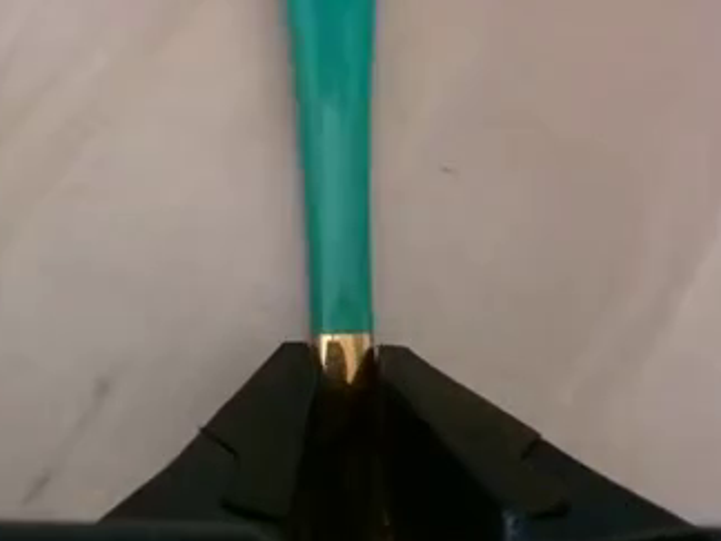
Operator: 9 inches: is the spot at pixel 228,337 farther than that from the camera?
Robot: No
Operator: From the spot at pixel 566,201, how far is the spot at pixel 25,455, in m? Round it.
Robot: 0.08
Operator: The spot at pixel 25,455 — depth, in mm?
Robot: 88
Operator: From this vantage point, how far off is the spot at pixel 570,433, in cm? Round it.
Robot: 10
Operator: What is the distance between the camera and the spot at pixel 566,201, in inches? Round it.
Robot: 4
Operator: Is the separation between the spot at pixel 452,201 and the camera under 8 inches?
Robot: Yes
